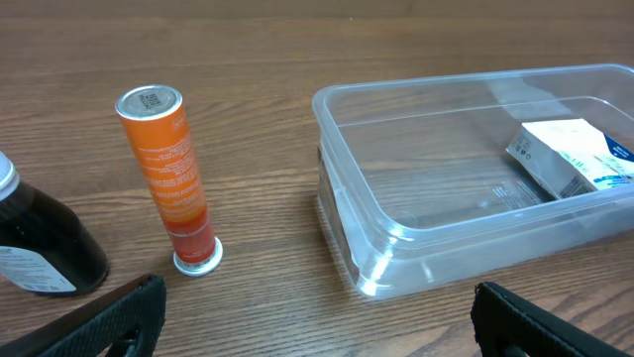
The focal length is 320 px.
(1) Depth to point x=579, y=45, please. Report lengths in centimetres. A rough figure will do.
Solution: approximately 60 cm
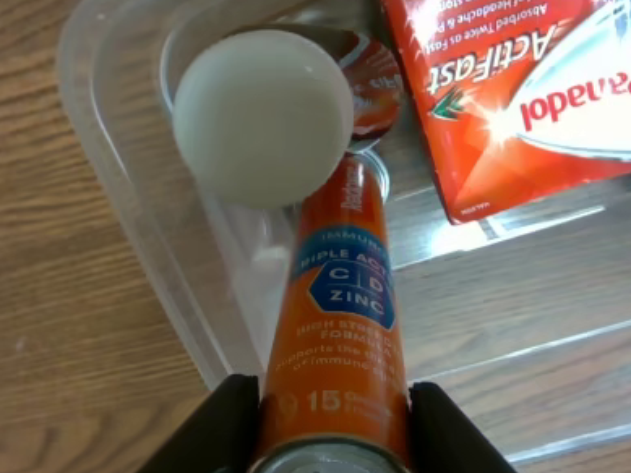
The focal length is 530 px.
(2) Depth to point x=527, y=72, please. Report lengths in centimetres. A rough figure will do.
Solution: approximately 15 cm
